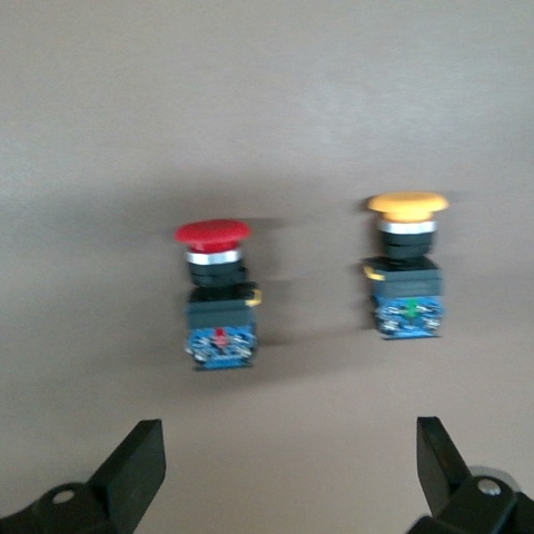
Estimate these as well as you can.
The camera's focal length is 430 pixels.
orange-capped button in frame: yes
